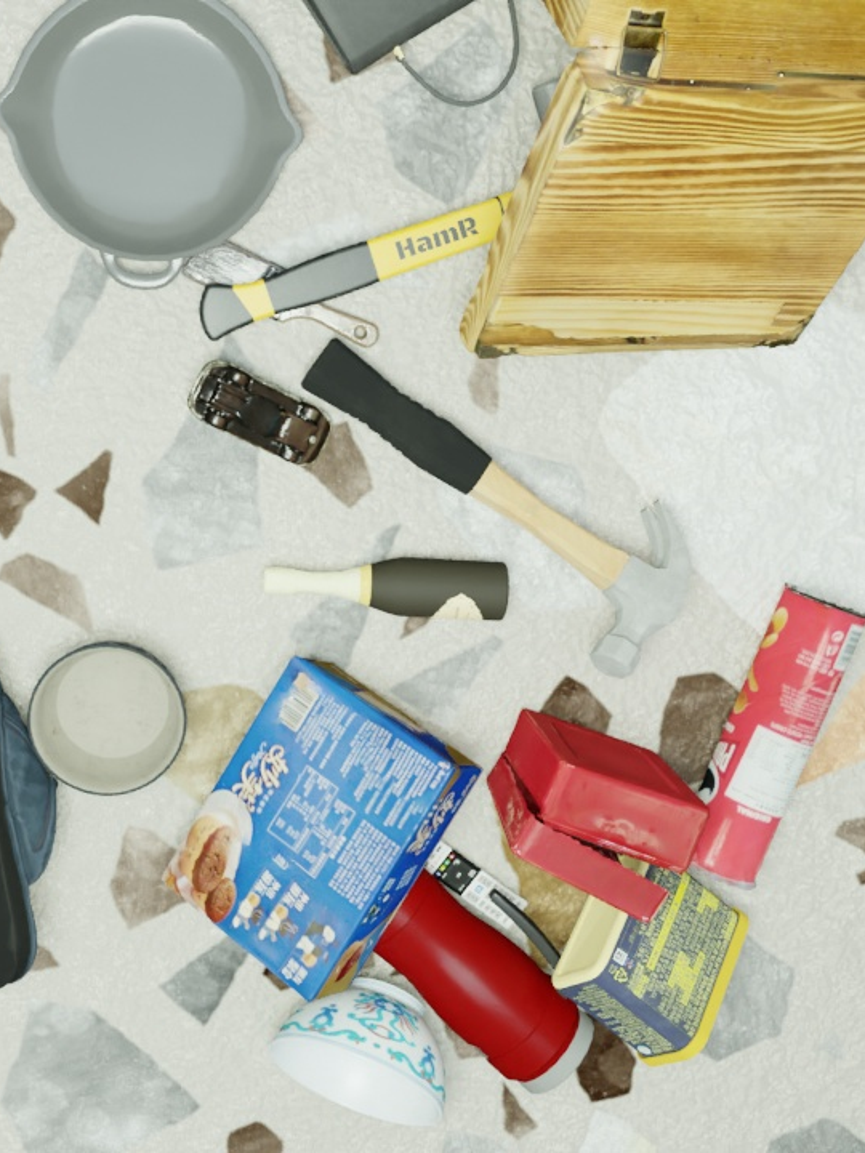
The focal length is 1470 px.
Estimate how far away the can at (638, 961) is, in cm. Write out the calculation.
Edges: (691, 874), (616, 1035)
Actual size ≈ 13.9 cm
Size in pixels = √((691 − 616)² + (1035 − 874)²) = 178 px
Distance from the camera = focal length × actual size ÷ size in pixels = 1470 × 13.9 ÷ 178 = 114.8 cm
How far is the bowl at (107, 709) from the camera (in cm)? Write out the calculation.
Edges: (27, 721), (187, 721)
Actual size ≈ 12.0 cm
Size in pixels = 187 − 27 = 160 px
Distance from the camera = focal length × actual size ÷ size in pixels = 1470 × 12.0 ÷ 160 = 110.2 cm
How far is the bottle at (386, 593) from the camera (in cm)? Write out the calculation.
Edges: (263, 582), (510, 591)
Actual size ≈ 18.7 cm
Size in pixels = √((510 − 263)² + (591 − 582)²) = 247 px
Distance from the camera = focal length × actual size ÷ size in pixels = 1470 × 18.7 ÷ 247 = 111.3 cm
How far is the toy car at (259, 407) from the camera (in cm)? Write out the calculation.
Edges: (195, 381), (324, 445)
Actual size ≈ 10.6 cm
Size in pixels = √((324 − 195)² + (445 − 381)²) = 144 px
Distance from the camera = focal length × actual size ÷ size in pixels = 1470 × 10.6 ÷ 144 = 108.2 cm
